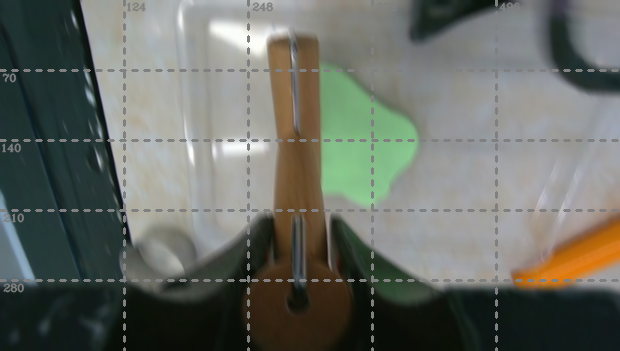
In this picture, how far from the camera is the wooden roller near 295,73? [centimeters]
About 17.0 cm.

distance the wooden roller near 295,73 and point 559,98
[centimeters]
About 26.8 cm.

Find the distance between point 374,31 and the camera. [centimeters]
About 26.7 cm.

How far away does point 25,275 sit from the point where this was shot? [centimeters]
About 36.7 cm.

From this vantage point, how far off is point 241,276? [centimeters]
About 8.3 cm.

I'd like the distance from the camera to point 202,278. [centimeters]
About 7.6 cm.

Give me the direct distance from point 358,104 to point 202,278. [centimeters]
About 24.3 cm.

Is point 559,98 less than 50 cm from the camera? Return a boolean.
True

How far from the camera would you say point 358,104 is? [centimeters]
About 29.0 cm.

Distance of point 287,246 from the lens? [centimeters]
About 11.9 cm.

